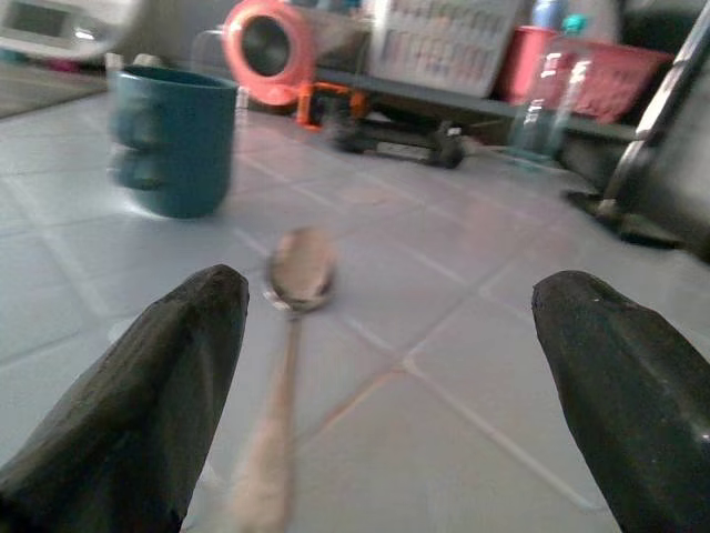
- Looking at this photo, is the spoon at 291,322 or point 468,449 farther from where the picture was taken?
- The spoon at 291,322.
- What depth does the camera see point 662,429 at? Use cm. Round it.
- 6 cm.
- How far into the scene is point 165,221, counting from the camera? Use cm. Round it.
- 30 cm.
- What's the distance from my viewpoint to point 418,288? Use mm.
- 285 mm.
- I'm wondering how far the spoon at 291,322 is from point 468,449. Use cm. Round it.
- 10 cm.
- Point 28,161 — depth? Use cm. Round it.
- 36 cm.
